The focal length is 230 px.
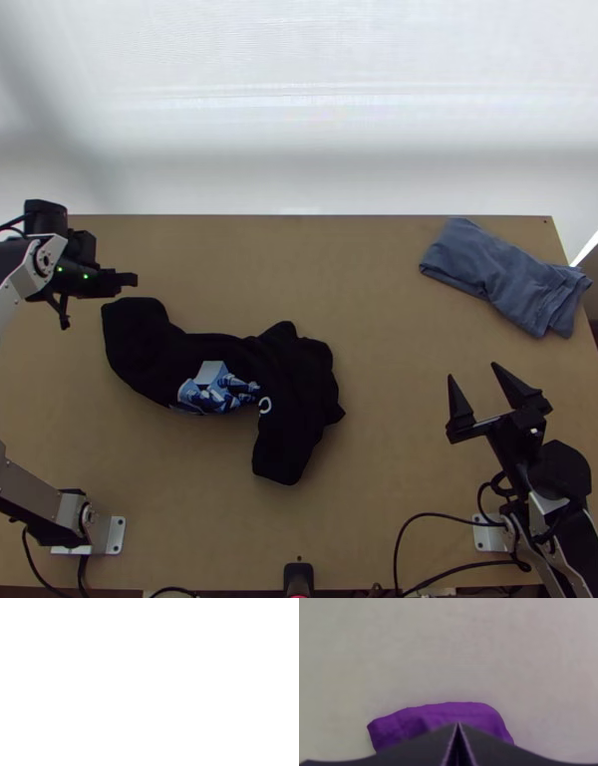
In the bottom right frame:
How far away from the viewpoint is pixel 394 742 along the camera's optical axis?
7.59 inches

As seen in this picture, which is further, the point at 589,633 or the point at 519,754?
the point at 589,633

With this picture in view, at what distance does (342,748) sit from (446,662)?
0.458ft

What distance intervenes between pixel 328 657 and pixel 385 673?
0.07m

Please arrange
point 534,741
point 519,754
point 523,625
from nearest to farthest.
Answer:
1. point 519,754
2. point 534,741
3. point 523,625

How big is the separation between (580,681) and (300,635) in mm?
342

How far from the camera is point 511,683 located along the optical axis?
0.24m

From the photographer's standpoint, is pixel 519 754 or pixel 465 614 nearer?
pixel 519 754

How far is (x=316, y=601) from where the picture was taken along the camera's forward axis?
237 millimetres

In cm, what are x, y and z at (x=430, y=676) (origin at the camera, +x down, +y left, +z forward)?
(-0.6, 1.8, 23.5)

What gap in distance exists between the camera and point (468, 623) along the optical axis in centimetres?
25.2

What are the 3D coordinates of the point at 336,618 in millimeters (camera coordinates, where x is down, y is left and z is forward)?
(-71, 129, 235)

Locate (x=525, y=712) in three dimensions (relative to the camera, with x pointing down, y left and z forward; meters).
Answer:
(0.033, -0.082, 0.238)

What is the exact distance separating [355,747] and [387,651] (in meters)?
0.10

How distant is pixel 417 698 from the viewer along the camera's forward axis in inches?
9.00

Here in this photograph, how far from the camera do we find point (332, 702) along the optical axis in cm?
21.7

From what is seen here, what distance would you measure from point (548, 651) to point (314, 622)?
279mm

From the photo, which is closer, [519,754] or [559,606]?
[519,754]

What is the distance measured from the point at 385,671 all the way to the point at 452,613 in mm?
98

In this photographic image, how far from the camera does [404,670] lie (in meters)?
0.23

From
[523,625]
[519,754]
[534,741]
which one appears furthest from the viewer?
[523,625]

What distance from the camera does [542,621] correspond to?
0.868ft

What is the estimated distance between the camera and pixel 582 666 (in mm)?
259
